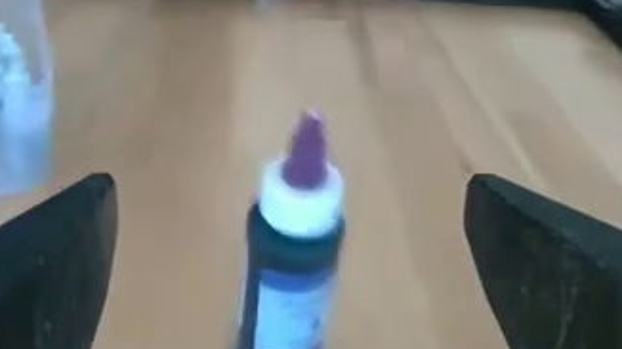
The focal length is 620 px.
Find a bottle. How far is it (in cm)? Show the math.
Pixel: (294, 222)
Edge pixels: (248, 245), (339, 254)
Size in pixels = sqrt((339 - 248)^2 + (254 - 245)^2) = 91 px
True size: about 3.2 cm
Depth = focal length * true size / size in pixels = 620 * 3.2 / 91 = 21.8 cm
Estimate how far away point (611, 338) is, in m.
0.071
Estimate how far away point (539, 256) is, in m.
0.085
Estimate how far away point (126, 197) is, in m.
0.335
